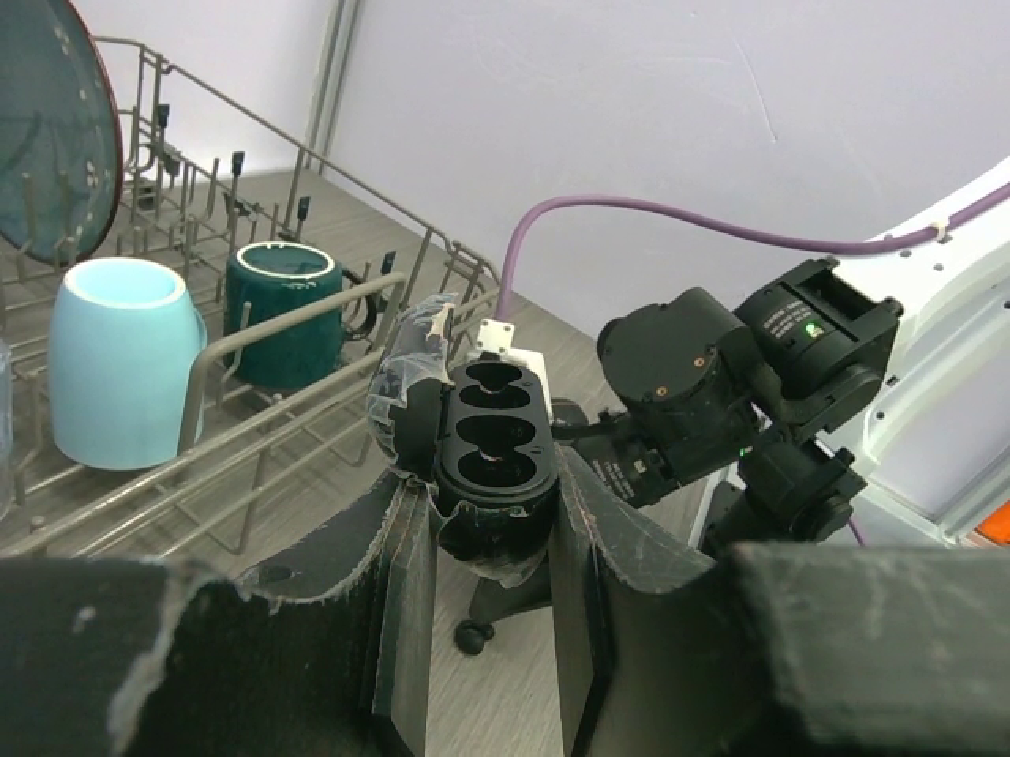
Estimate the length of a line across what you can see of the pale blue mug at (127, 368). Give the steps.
Actual span ≈ 12.1 cm
Endpoints: (127, 257), (127, 469)
Span in the image = 469 - 257 = 212 px
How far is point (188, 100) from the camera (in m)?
0.73
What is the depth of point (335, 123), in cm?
92.6
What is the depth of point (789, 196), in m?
0.69
